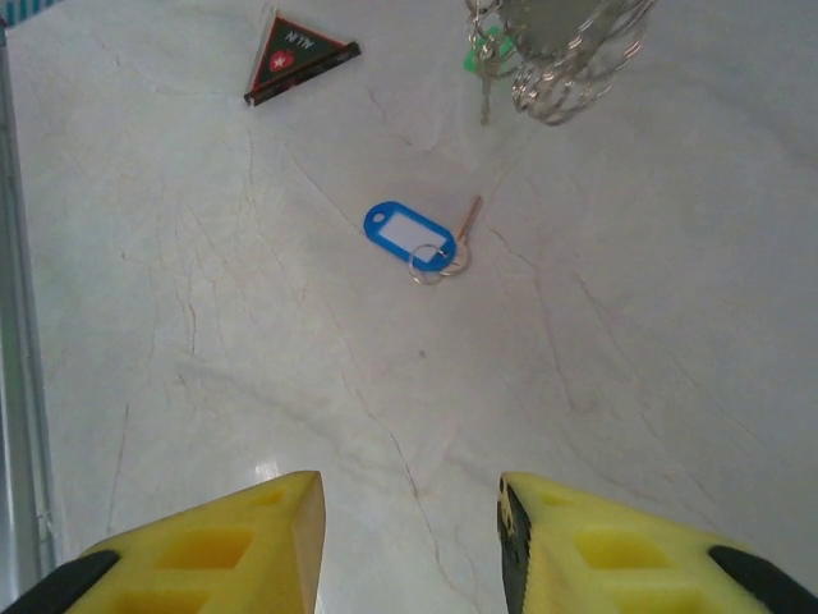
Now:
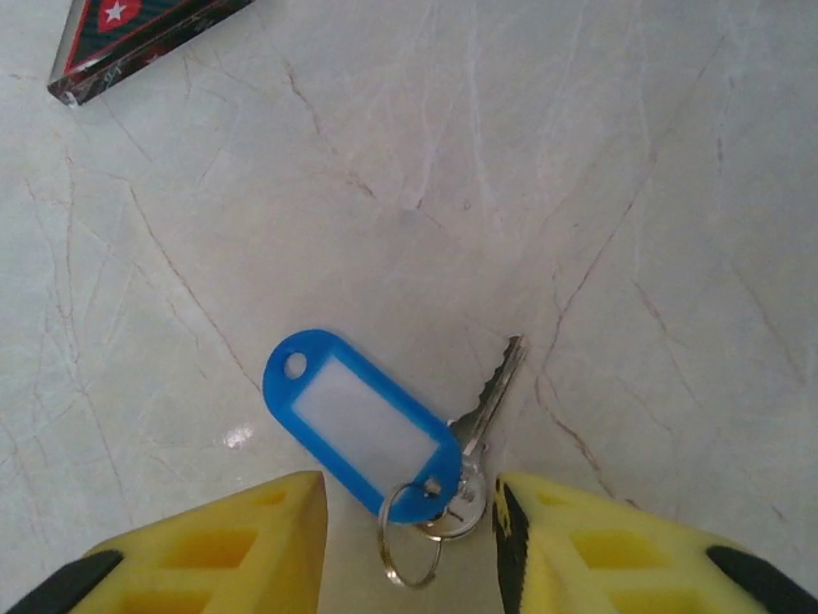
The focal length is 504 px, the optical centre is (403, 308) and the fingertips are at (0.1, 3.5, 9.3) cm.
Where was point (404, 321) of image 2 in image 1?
[428, 195]
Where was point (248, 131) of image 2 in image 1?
[348, 118]
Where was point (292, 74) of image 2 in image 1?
[370, 93]
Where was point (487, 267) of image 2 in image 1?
[463, 172]
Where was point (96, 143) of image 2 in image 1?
[264, 124]
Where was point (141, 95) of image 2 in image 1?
[289, 102]
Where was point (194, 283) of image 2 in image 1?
[321, 184]
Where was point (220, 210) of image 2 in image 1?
[334, 153]
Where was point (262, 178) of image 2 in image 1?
[355, 138]
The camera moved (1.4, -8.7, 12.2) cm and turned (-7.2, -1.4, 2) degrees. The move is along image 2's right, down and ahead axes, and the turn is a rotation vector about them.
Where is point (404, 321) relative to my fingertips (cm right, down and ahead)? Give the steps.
In image 1: (428, 195)
Lens distortion: small
Corrected for the turn = (428, 195) rotated by (7.2, 1.4, -2) degrees = (436, 125)
Shift in y = 125 − 321 = -196 px
Pixels from centre = 125 − 308 = -183 px
Depth = (focal length × move down − pixels from centre × move ahead) / shift = (504 × (-8.7) − (-183) × 12.2) / (-196) = (-4384.8 − (-2232.6)) / (-196) = -2152.2 / (-196) = 11.0 cm
Right of the camera = (x − centre x) × depth / focal length = (404 − 403) × 11.0 / 504 = 0.0 cm
Down from the camera = (y − centre y) × depth / focal length = (321 − 308) × 11.0 / 504 = 0.3 cm
From the fingertips = (right, down, depth) − fingertips = (0.0, 0.3, 11.0) − (0.1, 3.5, 9.3) = (-0.1, -3.2, 1.7) cm
Between the fingers? no
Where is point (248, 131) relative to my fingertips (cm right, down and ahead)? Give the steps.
In image 1: (348, 118)
Lens distortion: small
Corrected for the turn = (348, 118) rotated by (7.2, 1.4, -2) degrees = (350, 44)
Shift in x = 350 − 248 = 102 px
Pixels from centre = 350 − 403 = -53 px
Depth = (focal length × move right − pixels from centre × move ahead) / shift = (504 × 1.4 − (-53) × 12.2) / 102 = (705.6 − (-646.6)) / 102 = 1352.2 / 102 = 13.3 cm
Right of the camera = (x − centre x) × depth / focal length = (248 − 403) × 13.3 / 504 = -4.1 cm
Down from the camera = (y − centre y) × depth / focal length = (131 − 308) × 13.3 / 504 = -4.7 cm
From the fingertips = (right, down, depth) − fingertips = (-4.1, -4.7, 13.3) − (0.1, 3.5, 9.3) = (-4.2, -8.2, 4.0) cm
Between the fingers? no
